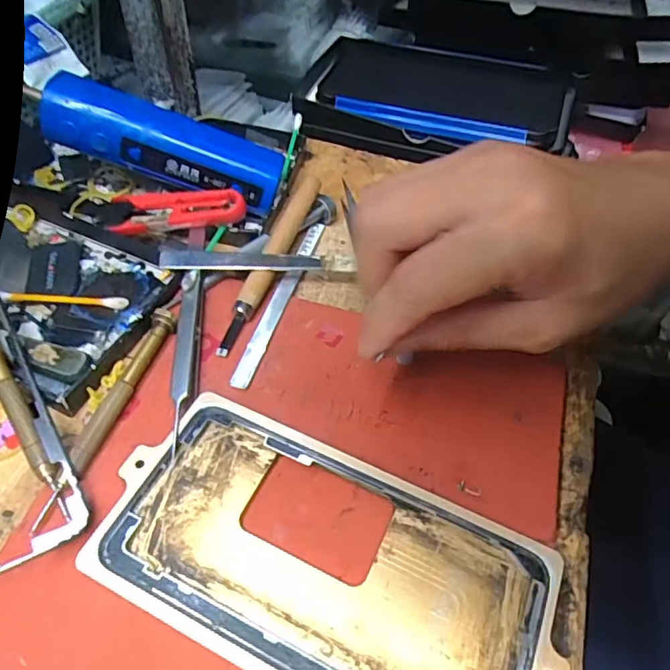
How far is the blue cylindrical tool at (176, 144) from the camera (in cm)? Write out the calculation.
Edges: (41, 99), (278, 187)
Actual span across the view ≈ 14.4 cm
Span in pixels = √((278 − 41)² + (187 − 99)²) = 253 px
Focal length ≈ 540 px
Distance from the camera = focal length × actual span / span in pixels = 540 × 14.4 / 253 = 30.7 cm
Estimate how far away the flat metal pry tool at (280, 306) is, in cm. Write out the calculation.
Edges: (317, 223), (237, 389)
Actual span across the view ≈ 10.0 cm
Span in pixels = √((317 − 237)² + (389 − 223)²) = 184 px
Distance from the camera = focal length × actual span / span in pixels = 540 × 10.0 / 184 = 29.3 cm
